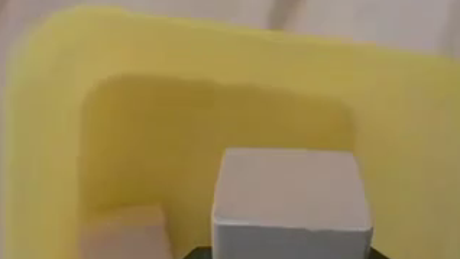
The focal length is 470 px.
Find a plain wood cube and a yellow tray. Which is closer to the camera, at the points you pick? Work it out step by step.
Plain wood cube: at (290, 211), depth ≈ 8.7 cm
Yellow tray: at (142, 91), depth ≈ 16.9 cm
Depths: 8.7 < 16.9
Closer: plain wood cube
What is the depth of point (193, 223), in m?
0.180
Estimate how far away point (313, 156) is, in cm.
10.1
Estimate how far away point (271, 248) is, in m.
0.086
